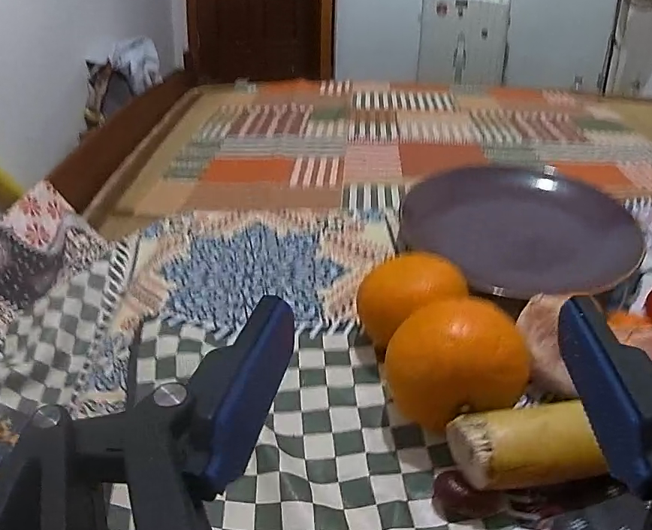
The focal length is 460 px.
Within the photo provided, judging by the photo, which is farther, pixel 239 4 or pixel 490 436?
pixel 239 4

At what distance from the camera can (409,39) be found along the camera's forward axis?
196.5 centimetres

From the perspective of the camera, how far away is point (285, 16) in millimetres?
2435

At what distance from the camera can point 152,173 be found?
88.7cm

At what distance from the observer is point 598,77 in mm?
1927

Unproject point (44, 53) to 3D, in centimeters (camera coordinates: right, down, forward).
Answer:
(-107.1, -67.6, 132.2)

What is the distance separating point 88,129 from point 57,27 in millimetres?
463

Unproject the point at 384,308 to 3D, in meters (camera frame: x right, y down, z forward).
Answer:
(0.030, 0.023, 0.243)

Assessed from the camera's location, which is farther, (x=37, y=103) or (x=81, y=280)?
(x=37, y=103)

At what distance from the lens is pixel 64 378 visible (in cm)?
28.2

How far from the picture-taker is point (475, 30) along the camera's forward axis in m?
1.57

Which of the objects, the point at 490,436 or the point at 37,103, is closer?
the point at 490,436

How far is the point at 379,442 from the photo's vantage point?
0.22 meters

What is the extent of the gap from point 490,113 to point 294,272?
0.97 metres

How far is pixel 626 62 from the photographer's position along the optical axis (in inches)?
66.87

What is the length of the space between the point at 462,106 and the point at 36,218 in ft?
3.44

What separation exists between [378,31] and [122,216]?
167.1cm

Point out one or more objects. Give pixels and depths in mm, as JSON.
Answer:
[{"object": "oranges", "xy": [457, 363], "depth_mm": 184}, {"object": "dark purple plate", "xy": [520, 237], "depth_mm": 337}]
